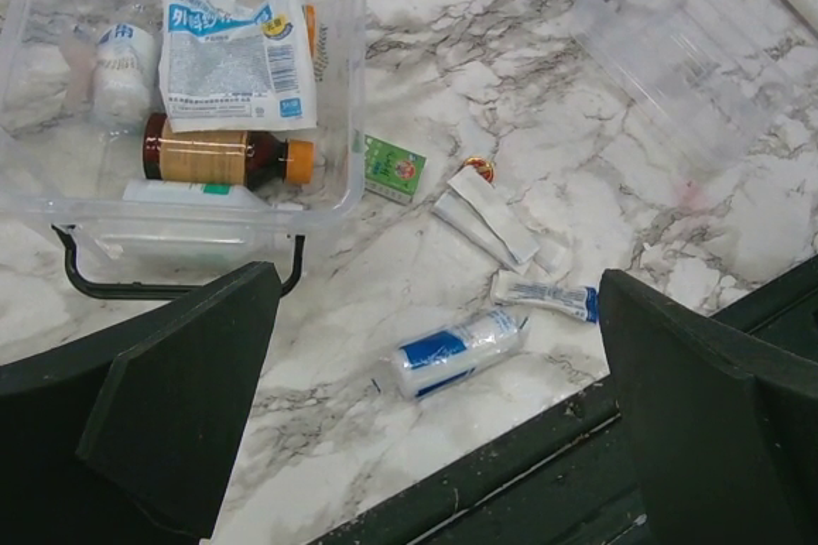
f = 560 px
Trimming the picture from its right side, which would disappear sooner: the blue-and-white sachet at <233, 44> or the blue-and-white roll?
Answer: The blue-and-white roll
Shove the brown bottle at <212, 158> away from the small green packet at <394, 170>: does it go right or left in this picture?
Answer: Left
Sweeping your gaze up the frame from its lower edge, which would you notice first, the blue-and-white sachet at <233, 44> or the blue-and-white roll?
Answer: The blue-and-white roll
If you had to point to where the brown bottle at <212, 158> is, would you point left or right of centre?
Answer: Left
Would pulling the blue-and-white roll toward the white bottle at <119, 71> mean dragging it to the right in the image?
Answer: No
